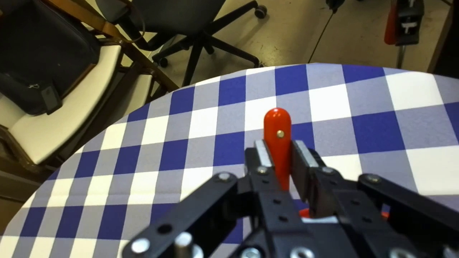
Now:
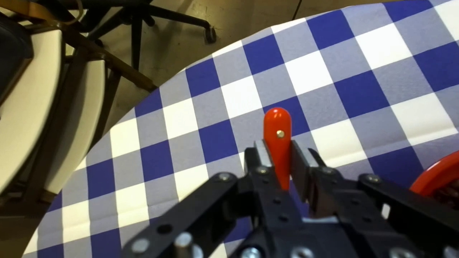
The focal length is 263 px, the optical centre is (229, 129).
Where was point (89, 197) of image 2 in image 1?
[78, 176]
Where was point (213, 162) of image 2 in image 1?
[166, 171]
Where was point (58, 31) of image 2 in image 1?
[119, 46]
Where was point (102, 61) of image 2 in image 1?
[149, 76]
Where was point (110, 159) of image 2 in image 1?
[99, 150]
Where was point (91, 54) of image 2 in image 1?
[144, 69]
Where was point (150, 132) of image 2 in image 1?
[133, 135]
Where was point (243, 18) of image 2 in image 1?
[293, 59]
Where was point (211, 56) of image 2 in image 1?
[197, 84]
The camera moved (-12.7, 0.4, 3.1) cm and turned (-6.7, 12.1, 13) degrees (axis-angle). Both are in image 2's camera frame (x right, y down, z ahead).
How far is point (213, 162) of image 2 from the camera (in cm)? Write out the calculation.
In image 1: (166, 171)
Lens distortion: small
With the camera's turn undone = (166, 171) rotated by (6.7, -12.1, -13) degrees = (114, 162)
Parallax in x = 114 - 213 = -99 px
Pixels from centre = 114 - 229 = -115 px
Depth = (focal length * move right - pixels from centre * move ahead) / parallax = (263 * (-12.7) - (-115) * 3.1) / (-99) = (-3340.1 - (-356.5)) / (-99) = -2983.6 / (-99) = 30.1 cm
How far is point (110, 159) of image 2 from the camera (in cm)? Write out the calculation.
In image 1: (99, 150)
Lens distortion: small
With the camera's turn undone = (99, 150) rotated by (6.7, -12.1, -13) degrees = (29, 159)
Parallax in x = 29 - 110 = -81 px
Pixels from centre = 29 - 229 = -200 px
Depth = (focal length * move right - pixels from centre * move ahead) / parallax = (263 * (-12.7) - (-200) * 3.1) / (-81) = (-3340.1 - (-620)) / (-81) = -2720.1 / (-81) = 33.6 cm
